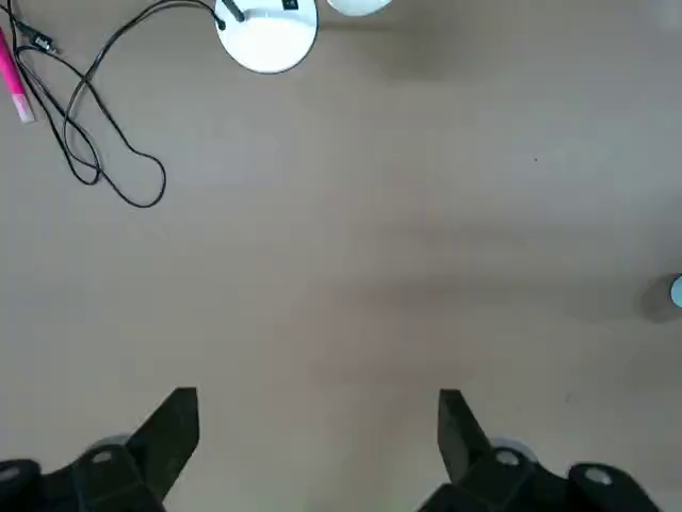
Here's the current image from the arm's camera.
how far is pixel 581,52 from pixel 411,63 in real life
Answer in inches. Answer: Somewhere around 9.8 in.
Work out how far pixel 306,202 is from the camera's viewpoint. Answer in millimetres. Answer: It's 622 mm away.
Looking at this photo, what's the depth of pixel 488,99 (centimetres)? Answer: Looks like 60.5 cm.
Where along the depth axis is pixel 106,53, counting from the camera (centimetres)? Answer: Roughly 57.6 cm from the viewpoint.
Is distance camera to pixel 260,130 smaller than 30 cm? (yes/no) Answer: No
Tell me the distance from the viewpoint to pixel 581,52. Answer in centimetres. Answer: Close to 59.7 cm.
